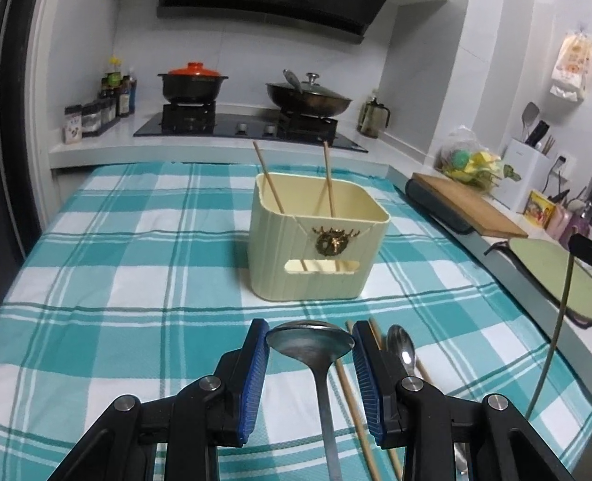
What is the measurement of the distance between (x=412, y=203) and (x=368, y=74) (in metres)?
0.832

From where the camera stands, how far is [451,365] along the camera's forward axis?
30.9 cm

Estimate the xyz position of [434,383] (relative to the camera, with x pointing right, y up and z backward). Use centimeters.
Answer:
(16.2, -16.7, -28.4)

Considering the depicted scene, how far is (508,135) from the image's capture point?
817 mm

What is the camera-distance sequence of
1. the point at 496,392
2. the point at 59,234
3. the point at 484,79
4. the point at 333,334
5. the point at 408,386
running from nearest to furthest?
the point at 408,386
the point at 333,334
the point at 496,392
the point at 59,234
the point at 484,79

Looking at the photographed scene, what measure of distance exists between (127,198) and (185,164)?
0.223 m

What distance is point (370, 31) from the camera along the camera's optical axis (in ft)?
3.591

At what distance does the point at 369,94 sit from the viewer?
1.283 metres

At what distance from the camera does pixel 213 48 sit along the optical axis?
1001mm

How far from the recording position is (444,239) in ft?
2.045

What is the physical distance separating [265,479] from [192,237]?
0.364m

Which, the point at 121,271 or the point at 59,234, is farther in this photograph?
the point at 59,234

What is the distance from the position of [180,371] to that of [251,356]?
0.210 meters

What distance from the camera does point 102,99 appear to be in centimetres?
74.5

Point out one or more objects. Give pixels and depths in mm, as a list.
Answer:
- cream utensil holder (318,247): 328 mm
- wok (308,99): 874 mm
- metal ladle-like spoon (311,343): 109 mm
- checked tablecloth (123,301): 308 mm
- red-lidded pot (192,83): 788 mm

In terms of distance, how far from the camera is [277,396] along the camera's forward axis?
0.827ft

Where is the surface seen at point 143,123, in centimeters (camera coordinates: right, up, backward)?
(-53.5, 41.5, -86.1)

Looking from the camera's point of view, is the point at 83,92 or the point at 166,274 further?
the point at 83,92
